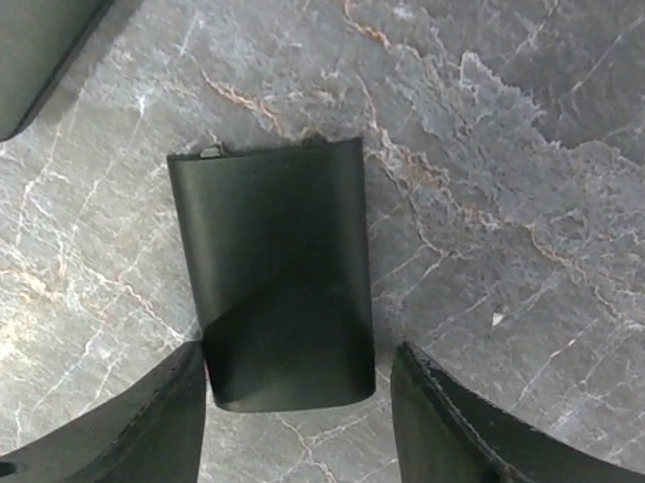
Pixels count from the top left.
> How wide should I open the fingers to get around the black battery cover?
I'd say 38 mm.
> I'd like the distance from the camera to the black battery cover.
It's about 130 mm away.
